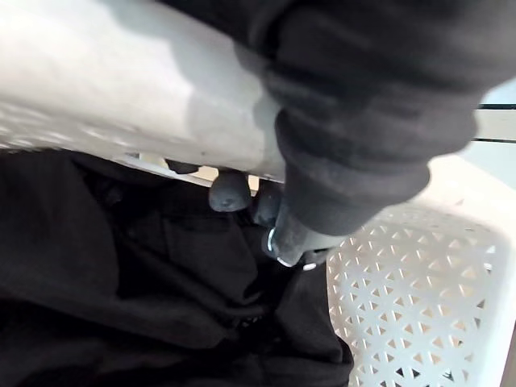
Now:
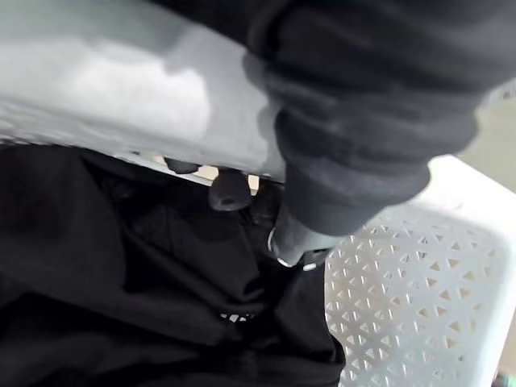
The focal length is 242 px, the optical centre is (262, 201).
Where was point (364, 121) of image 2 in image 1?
on the gripper
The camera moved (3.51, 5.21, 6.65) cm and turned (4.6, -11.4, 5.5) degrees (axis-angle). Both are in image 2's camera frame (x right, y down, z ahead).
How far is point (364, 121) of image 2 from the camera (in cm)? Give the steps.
Same point in image 1: it moves with the camera, so can't triangulate
Depth ≈ 4.6 cm
